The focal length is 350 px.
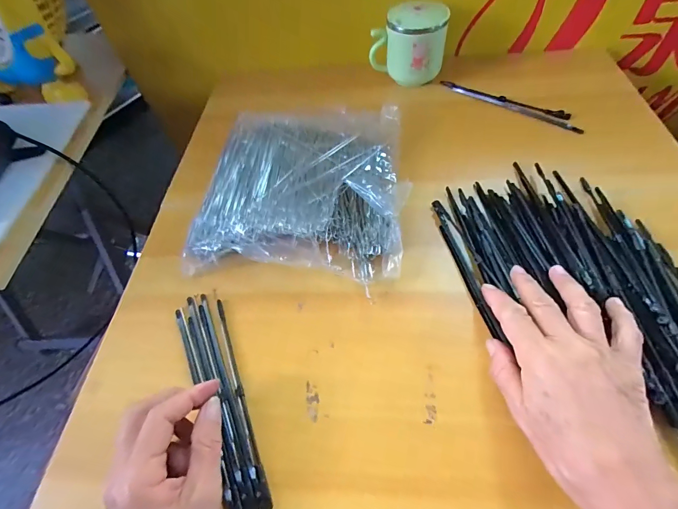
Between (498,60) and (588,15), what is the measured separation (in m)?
0.125

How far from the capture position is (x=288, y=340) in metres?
0.310

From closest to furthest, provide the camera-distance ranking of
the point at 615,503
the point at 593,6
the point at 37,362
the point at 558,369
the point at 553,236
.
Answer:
the point at 615,503
the point at 558,369
the point at 553,236
the point at 593,6
the point at 37,362

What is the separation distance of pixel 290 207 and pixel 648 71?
1.981 feet

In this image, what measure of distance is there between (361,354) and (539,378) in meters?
0.133

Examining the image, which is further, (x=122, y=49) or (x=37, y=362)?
(x=37, y=362)

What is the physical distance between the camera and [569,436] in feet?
0.657

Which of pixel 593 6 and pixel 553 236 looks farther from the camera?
pixel 593 6

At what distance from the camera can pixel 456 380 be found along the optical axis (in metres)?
0.278

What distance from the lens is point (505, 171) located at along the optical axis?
0.394 metres

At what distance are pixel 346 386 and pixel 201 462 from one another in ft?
0.373

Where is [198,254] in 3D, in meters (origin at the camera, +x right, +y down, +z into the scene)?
(-0.138, 0.000, 0.352)

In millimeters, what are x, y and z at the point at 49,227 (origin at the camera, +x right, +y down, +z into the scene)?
(-772, -71, 956)

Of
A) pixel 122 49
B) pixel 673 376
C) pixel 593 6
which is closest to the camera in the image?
pixel 673 376

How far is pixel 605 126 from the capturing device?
1.365 ft

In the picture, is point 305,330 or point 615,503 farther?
point 305,330

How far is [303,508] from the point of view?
24.0cm

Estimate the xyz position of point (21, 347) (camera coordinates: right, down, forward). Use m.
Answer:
(-0.740, 0.218, 0.835)

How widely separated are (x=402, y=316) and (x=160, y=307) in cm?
24.2

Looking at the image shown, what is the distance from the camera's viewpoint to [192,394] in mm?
256

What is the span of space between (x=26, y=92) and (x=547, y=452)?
0.848m

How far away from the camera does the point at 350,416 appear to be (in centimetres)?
27.3

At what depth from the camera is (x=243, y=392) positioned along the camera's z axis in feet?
0.943
